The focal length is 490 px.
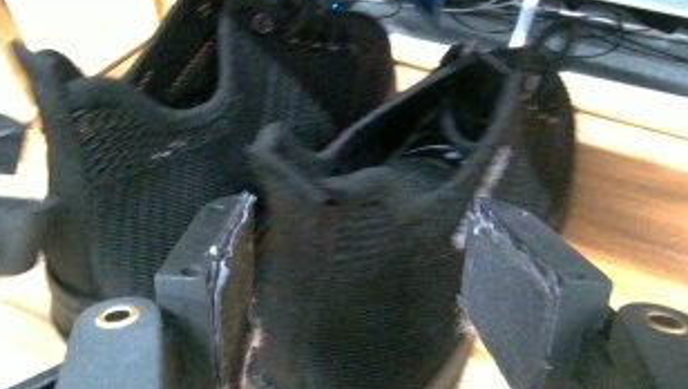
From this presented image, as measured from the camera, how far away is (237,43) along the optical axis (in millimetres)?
201

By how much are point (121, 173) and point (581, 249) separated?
226mm

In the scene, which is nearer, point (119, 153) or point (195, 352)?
point (195, 352)

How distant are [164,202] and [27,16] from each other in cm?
38.5

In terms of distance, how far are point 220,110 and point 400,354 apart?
10.9 cm

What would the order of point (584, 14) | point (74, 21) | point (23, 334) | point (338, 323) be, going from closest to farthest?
point (338, 323), point (23, 334), point (74, 21), point (584, 14)

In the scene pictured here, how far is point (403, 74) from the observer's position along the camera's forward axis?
0.374m

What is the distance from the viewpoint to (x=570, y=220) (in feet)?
0.898

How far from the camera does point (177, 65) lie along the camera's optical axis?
0.699 ft

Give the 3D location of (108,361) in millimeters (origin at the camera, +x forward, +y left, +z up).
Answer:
(56, 28, -20)

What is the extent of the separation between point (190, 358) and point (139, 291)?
0.112 meters

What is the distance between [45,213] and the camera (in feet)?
0.430

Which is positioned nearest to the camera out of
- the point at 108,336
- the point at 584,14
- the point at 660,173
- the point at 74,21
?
the point at 108,336

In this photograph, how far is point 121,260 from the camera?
0.165 m

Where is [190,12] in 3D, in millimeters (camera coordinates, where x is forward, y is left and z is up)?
(212, 67, 79)

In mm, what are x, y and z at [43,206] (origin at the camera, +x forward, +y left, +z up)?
(131, 84, -3)

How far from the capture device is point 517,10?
191.0cm

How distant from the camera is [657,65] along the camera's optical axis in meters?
1.667

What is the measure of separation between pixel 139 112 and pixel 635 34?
2.061m

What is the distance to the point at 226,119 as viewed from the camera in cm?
18.6

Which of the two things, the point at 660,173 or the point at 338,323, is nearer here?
the point at 338,323

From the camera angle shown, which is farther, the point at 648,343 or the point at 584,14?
the point at 584,14

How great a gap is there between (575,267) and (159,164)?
136mm
